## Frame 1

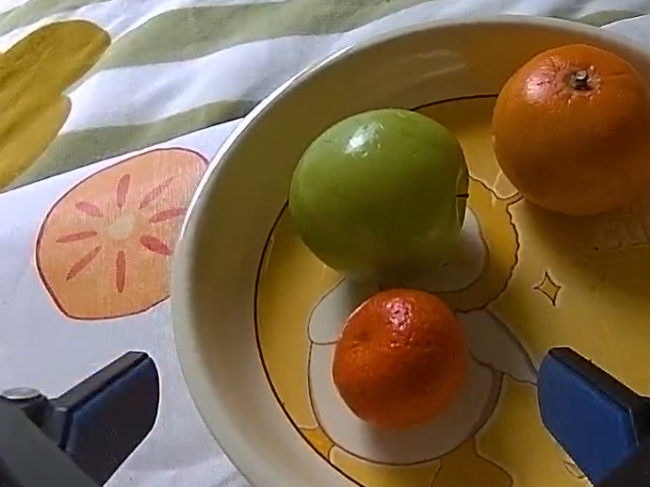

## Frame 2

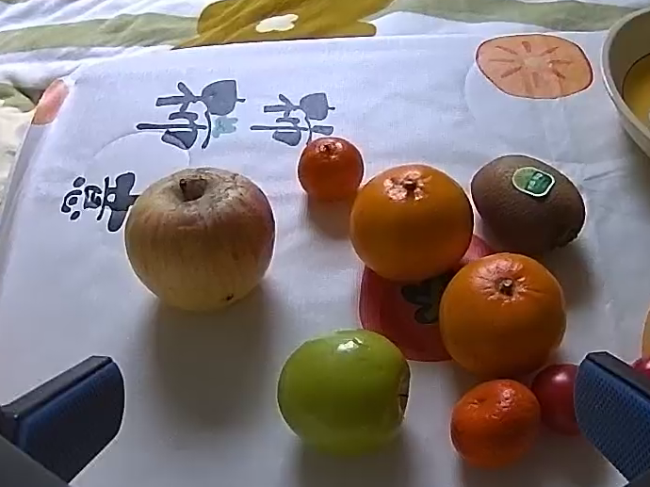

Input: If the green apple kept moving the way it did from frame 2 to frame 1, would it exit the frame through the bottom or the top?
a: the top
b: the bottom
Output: a
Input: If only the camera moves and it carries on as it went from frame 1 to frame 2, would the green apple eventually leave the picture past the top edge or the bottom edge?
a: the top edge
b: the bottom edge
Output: b
